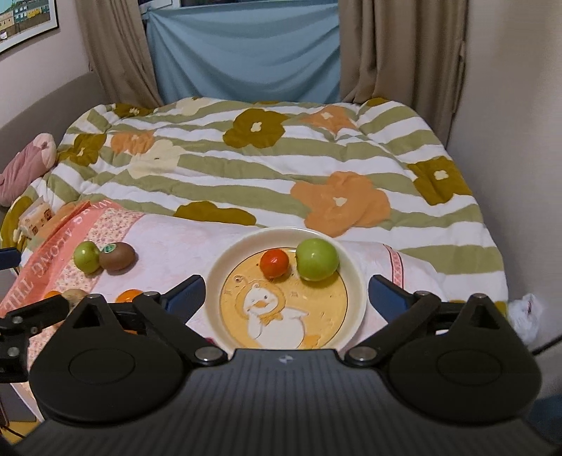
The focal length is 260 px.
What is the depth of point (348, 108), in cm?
113.1
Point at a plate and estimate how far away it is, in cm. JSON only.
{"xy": [307, 310], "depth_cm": 30.5}
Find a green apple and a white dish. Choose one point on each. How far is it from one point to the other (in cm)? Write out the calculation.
Green apple: pixel (317, 255), depth ≈ 31.0 cm
White dish: pixel (285, 236), depth ≈ 36.7 cm
Offset in the image plane ≈ 4.2 cm
Depth offset = 36.7 − 31.0 = 5.7 cm
Distance = √(offset in the image plane² + depth offset²) = √(4.2² + 5.7²) = 7.1 cm
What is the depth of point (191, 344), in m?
0.061
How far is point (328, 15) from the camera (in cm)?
103.6
